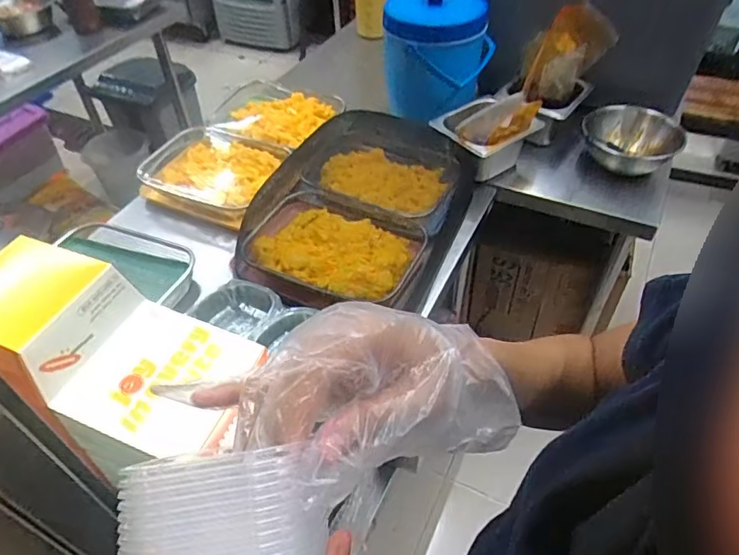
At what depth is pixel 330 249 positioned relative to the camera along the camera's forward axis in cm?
87.3

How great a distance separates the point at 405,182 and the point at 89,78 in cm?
148.5

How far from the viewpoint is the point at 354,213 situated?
953mm

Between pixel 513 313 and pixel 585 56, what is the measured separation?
0.644 meters

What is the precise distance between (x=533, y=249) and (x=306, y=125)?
0.570 m

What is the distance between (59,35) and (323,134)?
0.965 m

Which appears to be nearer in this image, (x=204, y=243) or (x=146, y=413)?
(x=146, y=413)

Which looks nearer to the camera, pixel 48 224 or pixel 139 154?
pixel 48 224

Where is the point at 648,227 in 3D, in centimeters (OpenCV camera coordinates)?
(55.2, -9.9, 104.6)

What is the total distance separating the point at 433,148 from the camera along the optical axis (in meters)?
1.044

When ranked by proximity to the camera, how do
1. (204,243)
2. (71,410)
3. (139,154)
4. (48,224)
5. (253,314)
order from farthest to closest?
(139,154)
(48,224)
(204,243)
(253,314)
(71,410)

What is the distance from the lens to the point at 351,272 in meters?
0.834

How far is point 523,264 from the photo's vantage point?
4.190 ft

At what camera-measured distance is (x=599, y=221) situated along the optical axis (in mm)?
1086

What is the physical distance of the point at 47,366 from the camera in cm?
35.8

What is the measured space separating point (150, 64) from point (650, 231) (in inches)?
70.71

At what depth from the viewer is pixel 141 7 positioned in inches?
63.39

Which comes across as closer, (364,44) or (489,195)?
(489,195)

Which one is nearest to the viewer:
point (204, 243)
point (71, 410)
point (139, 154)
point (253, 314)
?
point (71, 410)

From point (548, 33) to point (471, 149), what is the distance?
1.246 ft

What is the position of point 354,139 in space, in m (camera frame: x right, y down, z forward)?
(-0.032, -0.288, 1.099)

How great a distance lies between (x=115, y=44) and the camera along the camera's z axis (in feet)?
5.129

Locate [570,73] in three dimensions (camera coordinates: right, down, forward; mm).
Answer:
(452, -459, 1190)
